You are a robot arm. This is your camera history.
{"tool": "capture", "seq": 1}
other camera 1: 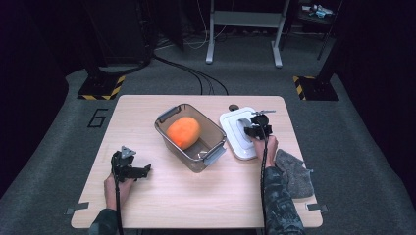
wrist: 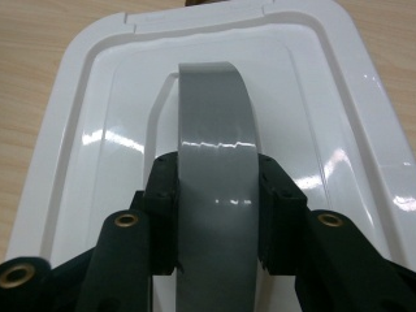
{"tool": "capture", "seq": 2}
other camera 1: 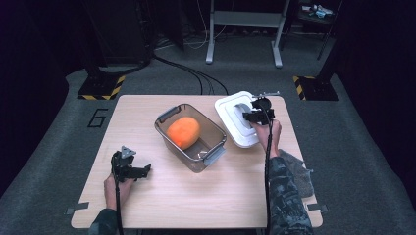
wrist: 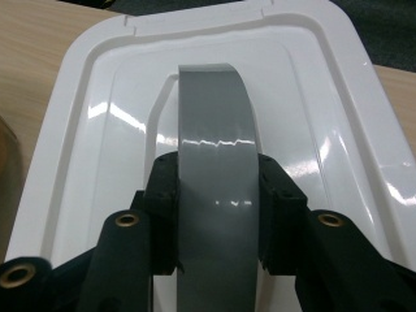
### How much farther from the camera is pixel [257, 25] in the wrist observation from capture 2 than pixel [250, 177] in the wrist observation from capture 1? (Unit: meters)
0.093 m

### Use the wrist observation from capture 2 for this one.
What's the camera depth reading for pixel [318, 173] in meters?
0.110 m

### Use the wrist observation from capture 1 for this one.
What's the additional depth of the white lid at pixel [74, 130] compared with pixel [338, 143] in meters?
0.023 m

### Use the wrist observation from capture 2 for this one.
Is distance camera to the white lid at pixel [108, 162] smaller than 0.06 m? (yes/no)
no

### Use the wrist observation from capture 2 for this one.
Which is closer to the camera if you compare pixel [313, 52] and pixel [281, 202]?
pixel [281, 202]

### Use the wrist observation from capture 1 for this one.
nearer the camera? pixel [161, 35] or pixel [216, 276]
pixel [216, 276]

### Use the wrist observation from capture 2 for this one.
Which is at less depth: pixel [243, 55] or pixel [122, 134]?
pixel [122, 134]

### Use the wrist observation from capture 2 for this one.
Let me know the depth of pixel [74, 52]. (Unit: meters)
0.173 m

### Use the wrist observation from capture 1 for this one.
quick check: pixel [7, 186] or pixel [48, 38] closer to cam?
pixel [7, 186]

